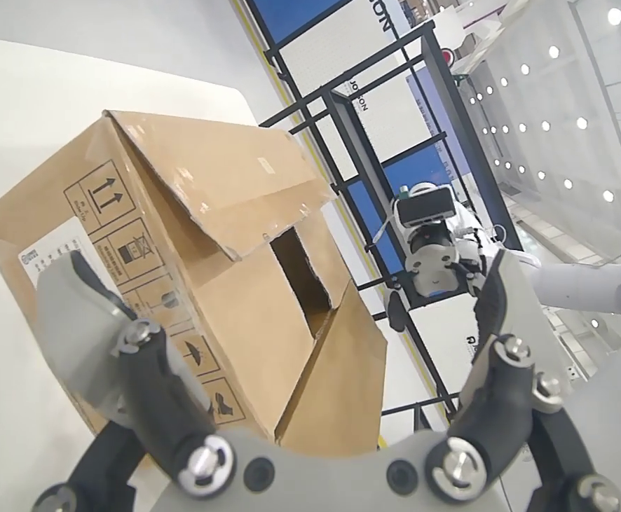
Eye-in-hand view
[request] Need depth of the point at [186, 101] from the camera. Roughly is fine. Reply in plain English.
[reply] Measured from the camera, the point at [186, 101] is 0.6 m away.
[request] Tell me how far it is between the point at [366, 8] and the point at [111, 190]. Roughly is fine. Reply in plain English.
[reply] A string stretched from the point at [366, 8] to the point at [111, 190] would measure 3.3 m.
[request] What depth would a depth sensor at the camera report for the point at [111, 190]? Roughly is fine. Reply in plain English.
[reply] From the lens, the point at [111, 190] is about 0.2 m away.
